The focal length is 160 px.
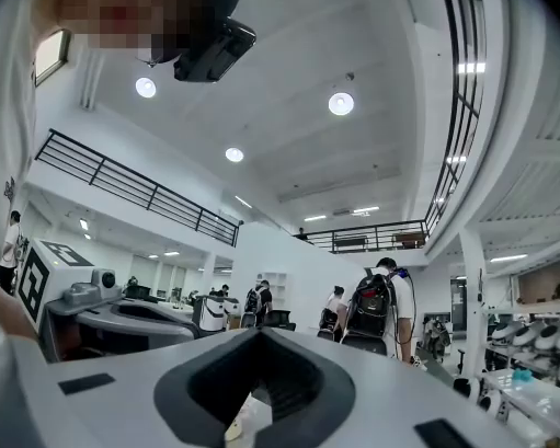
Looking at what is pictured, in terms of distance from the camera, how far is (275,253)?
444.4 cm

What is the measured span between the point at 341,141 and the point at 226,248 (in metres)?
5.016

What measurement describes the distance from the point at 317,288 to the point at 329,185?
458.6cm

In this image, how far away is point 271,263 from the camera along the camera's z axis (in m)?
4.367

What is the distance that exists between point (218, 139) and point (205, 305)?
505.0cm

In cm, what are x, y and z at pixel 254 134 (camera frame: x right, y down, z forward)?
(-74.9, -287.3, 499.4)

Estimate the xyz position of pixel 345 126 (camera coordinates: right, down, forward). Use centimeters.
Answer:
(194.6, -289.0, 451.3)

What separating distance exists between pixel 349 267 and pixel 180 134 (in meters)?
6.137

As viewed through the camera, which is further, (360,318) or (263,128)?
(263,128)

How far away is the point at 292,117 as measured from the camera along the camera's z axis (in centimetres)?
447.4

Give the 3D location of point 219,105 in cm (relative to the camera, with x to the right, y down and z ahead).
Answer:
(-159.7, -338.5, 406.1)

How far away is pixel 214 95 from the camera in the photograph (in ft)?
12.410

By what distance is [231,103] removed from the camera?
404.8 centimetres

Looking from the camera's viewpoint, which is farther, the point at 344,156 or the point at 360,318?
the point at 344,156

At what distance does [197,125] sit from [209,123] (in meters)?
0.405

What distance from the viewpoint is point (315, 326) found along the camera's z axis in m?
3.131

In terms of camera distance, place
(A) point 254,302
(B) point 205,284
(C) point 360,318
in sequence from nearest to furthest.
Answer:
(C) point 360,318
(A) point 254,302
(B) point 205,284

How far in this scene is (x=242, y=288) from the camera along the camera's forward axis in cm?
452.3

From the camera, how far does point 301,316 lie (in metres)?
3.346

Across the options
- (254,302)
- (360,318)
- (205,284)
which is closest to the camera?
(360,318)

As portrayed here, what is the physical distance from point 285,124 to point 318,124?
0.952 meters

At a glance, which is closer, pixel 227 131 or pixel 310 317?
pixel 310 317

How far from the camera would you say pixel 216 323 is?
3.373m
